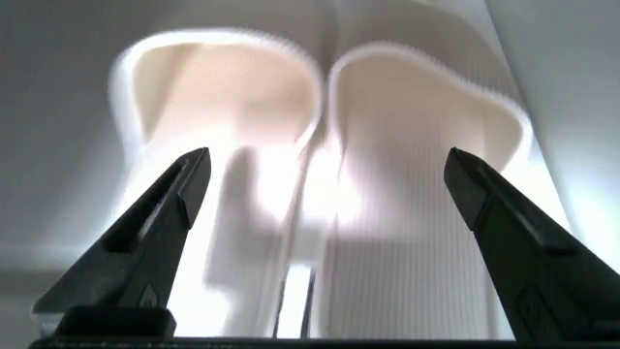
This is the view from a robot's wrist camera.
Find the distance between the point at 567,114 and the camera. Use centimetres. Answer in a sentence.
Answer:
The depth is 16.5cm.
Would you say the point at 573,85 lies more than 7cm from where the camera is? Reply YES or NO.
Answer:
YES
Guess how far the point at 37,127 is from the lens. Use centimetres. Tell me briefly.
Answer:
Looks like 16.1cm.
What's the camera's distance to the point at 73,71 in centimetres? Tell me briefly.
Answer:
Estimated at 18.0cm.
